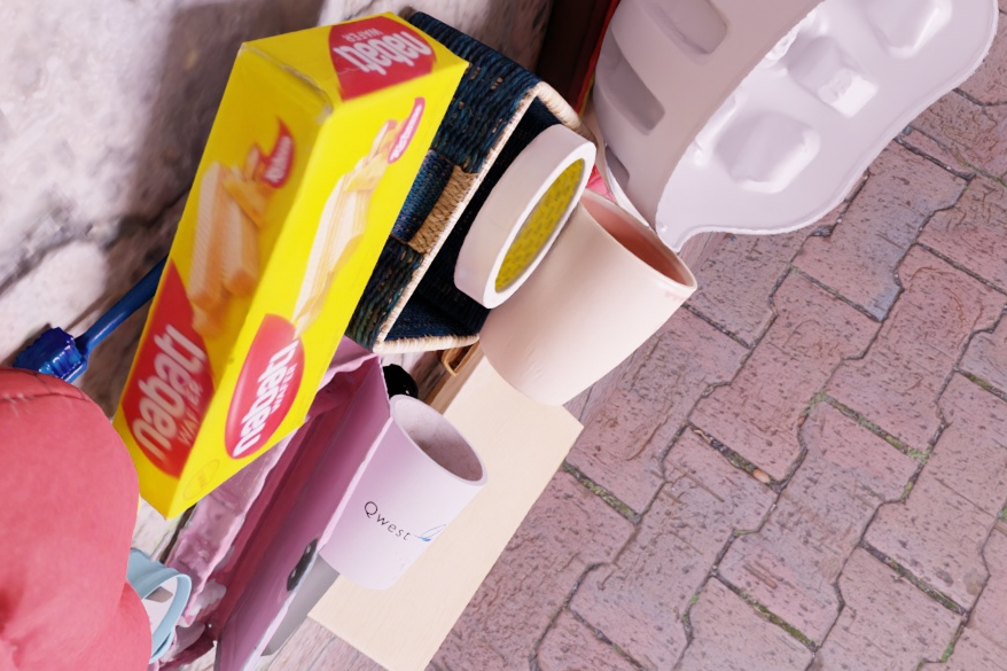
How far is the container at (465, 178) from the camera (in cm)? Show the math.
Edge pixels: (446, 23), (381, 354)
Actual size ≈ 17.6 cm
Size in the image = √((446 - 381)² + (354 - 23)²) = 337 px
Focal length ≈ 1050 px
Depth = focal length × actual size / size in the image = 1050 × 17.6 / 337 = 54.8 cm
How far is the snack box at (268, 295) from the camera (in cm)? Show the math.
Edge pixels: (393, 13), (162, 516)
Actual size ≈ 21.5 cm
Size in the image = √((393 - 162)² + (516 - 13)²) = 554 px
Depth = focal length × actual size / size in the image = 1050 × 21.5 / 554 = 40.7 cm
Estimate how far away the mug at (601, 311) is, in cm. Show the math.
Edge pixels: (648, 227), (520, 393)
Actual size ≈ 11.9 cm
Size in the image = √((648 - 520)² + (393 - 227)²) = 210 px
Depth = focal length × actual size / size in the image = 1050 × 11.9 / 210 = 59.5 cm
